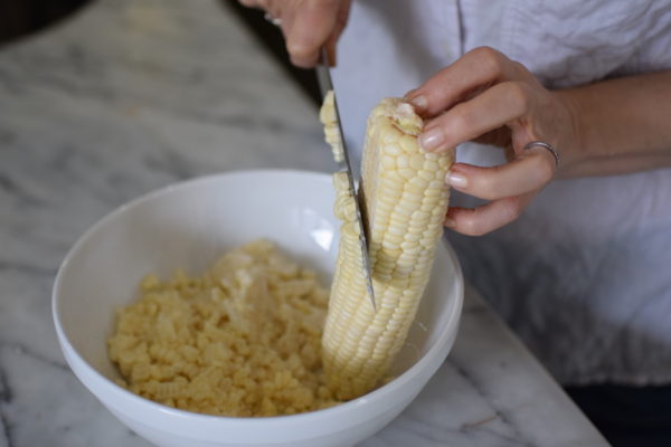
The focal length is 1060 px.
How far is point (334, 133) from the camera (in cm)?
65.4
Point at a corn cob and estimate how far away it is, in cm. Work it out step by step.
Pixel: (389, 250)
Edges: (351, 398), (412, 107)
Apparent size = sqrt((412 - 351)^2 + (398 - 107)^2) = 297 px
Real size ≈ 17.1 cm
Depth = focal length * real size / apparent size = 1060 * 17.1 / 297 = 61.0 cm
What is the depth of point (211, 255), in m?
0.765
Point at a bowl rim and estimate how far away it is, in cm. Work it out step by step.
Pixel: (239, 420)
Edges: (52, 303), (444, 340)
Apparent size = sqrt((444 - 52)^2 + (340 - 303)^2) = 394 px
Real size ≈ 21.4 cm
Depth = focal length * real size / apparent size = 1060 * 21.4 / 394 = 57.6 cm
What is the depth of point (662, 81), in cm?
70.2
